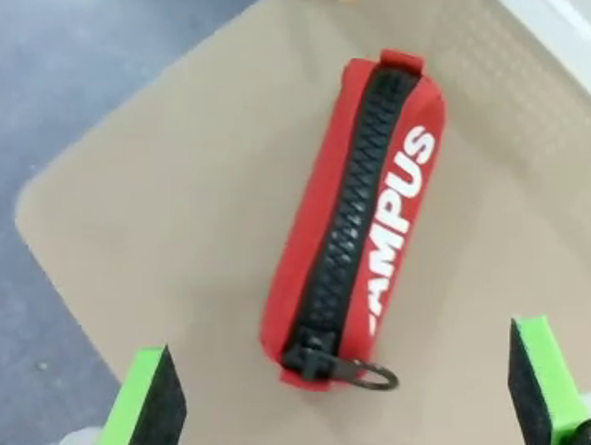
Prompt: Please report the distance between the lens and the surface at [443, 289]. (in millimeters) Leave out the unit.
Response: 426

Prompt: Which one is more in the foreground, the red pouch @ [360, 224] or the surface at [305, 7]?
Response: red pouch @ [360, 224]

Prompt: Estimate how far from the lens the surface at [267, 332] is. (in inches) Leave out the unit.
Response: 14.6

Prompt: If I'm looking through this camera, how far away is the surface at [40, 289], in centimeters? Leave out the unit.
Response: 135.8

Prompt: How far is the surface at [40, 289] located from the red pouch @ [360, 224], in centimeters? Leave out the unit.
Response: 122.2

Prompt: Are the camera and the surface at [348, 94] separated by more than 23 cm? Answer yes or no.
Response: Yes

